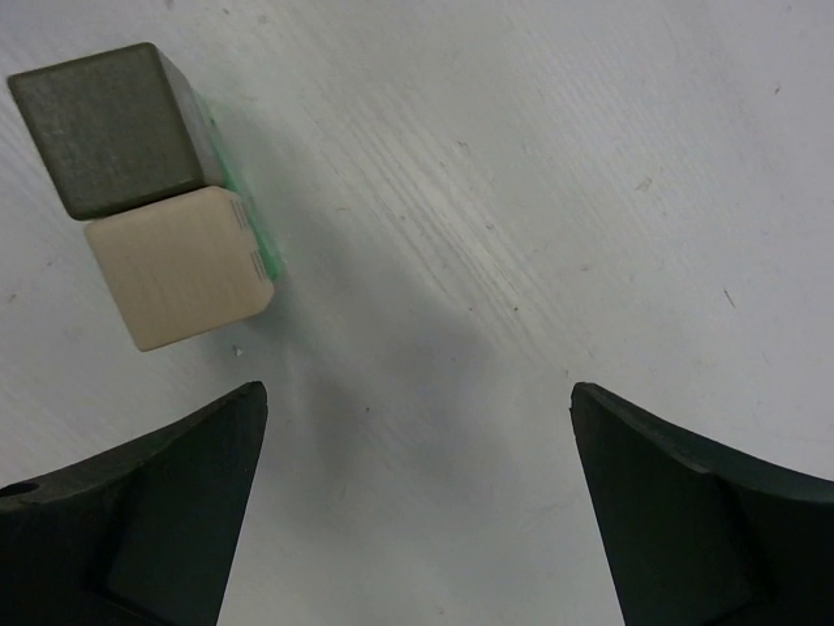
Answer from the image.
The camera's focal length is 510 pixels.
side shift to align with the tan cube at (180,264) (millimeters; positive means left): 52
the dark olive cube at (114,118) sideways correction (millimeters; use signs: + is left): 62
end effector approach distance the dark olive cube at (114,118) (millimeters): 15
the tan cube at (180,264) distance to camera (millimeters): 109
